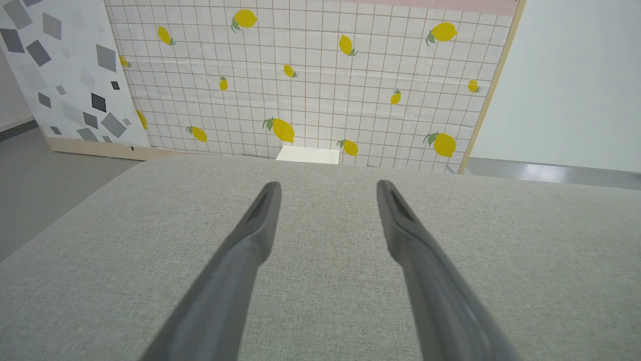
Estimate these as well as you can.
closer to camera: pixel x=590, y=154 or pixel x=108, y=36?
Pixel x=108, y=36
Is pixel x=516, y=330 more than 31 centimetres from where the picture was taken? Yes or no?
No
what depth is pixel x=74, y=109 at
98.4 centimetres
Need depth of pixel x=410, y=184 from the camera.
36.3 centimetres
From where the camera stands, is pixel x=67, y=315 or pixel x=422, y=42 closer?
Pixel x=67, y=315
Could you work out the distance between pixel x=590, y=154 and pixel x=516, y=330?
137.6 centimetres
